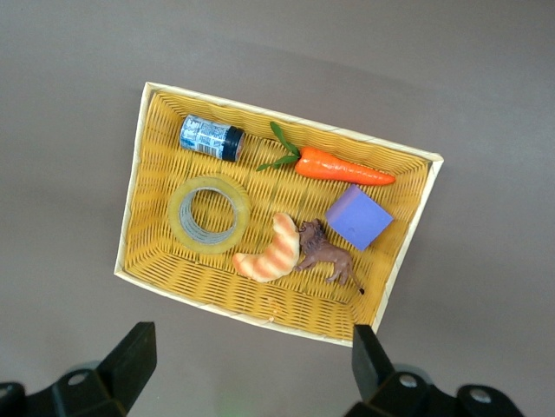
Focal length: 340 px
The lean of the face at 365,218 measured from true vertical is 89°.
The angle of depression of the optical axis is 78°.
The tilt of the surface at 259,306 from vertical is 29°.
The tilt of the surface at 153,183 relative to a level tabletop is 71°.
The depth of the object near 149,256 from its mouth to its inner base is 6.5 cm.
